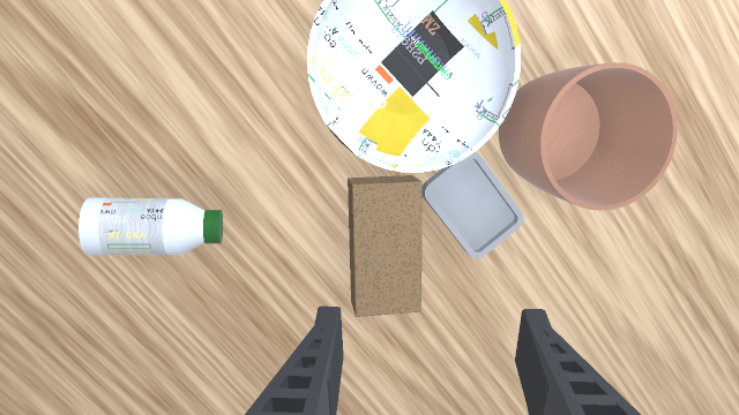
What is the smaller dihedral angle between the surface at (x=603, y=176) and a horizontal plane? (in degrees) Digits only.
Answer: 86
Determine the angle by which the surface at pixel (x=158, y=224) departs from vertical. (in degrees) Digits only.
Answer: 71
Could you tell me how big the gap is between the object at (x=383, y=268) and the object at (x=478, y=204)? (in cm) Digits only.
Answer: 0.9
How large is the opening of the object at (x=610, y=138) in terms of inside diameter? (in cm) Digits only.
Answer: 11.0
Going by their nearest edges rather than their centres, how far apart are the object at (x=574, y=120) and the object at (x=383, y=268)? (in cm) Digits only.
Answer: 8.6
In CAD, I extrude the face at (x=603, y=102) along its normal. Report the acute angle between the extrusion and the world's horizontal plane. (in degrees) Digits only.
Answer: 7
